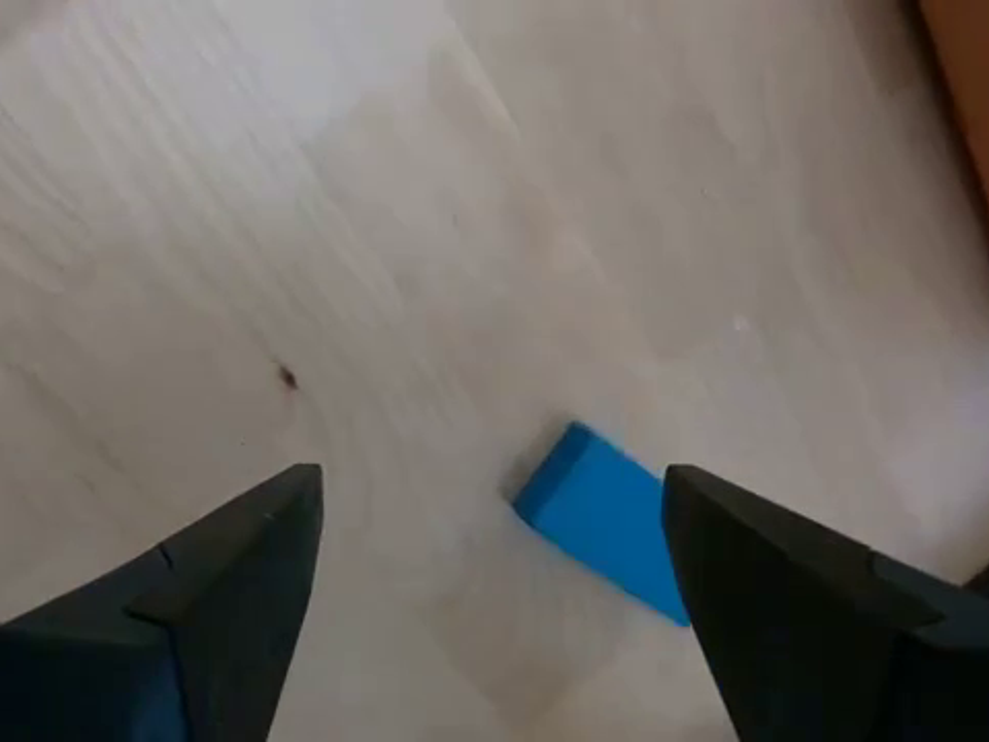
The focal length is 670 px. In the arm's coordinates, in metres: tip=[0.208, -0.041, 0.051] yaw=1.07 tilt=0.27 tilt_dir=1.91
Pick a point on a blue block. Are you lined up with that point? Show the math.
Blue block: at (604, 518)
Going straight down, the gripper lands at: (426, 406)
Error right in the image ≈ 0.045 m
Error up in the image ≈ -0.028 m
Image right, in the arm's axes = (cos(yaw), sin(yaw)) = (cos(1.07), sin(1.07)) = (0.480, 0.877)
Image up, in the arm's axes = (-sin(yaw), cos(yaw)) = (-0.877, 0.480)
Move = error right · image right + error up · image up = 0.045 · (0.480, 0.877) + (-0.028) · (-0.877, 0.480) = (0.046, 0.026) m
Target = tip + move = (0.208, -0.041) + (0.046, 0.026) = (0.254, -0.015) m
Length of the move = √(0.046² + 0.026²) = 0.053 m
Lined up (within 0.02 m)? 0.053 ≥ 0.02, so no
